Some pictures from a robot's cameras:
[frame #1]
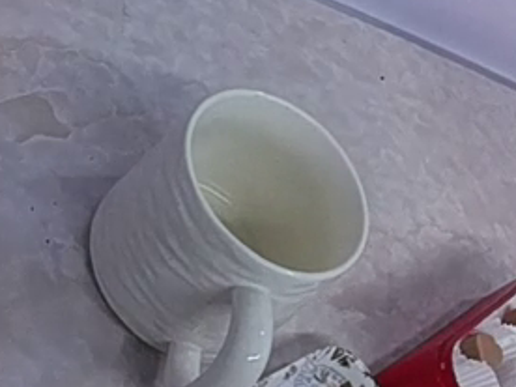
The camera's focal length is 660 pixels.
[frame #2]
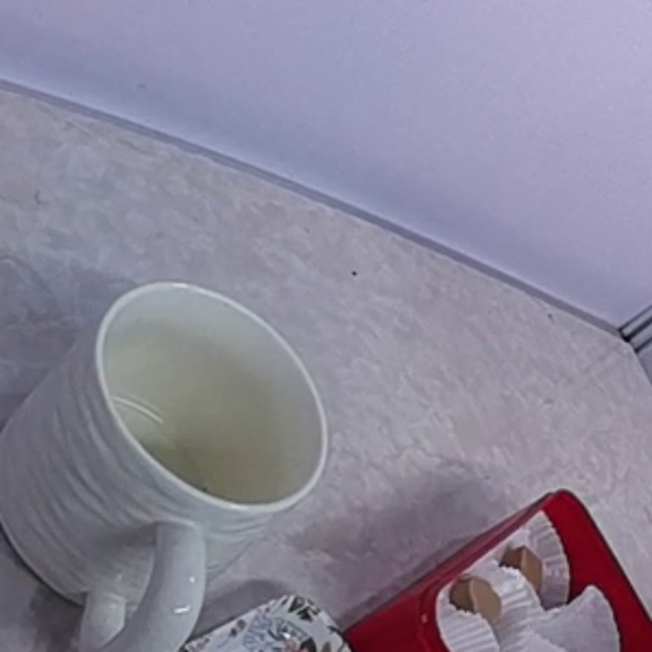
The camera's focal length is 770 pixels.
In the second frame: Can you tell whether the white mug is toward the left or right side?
Left
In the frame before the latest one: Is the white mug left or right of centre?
Left
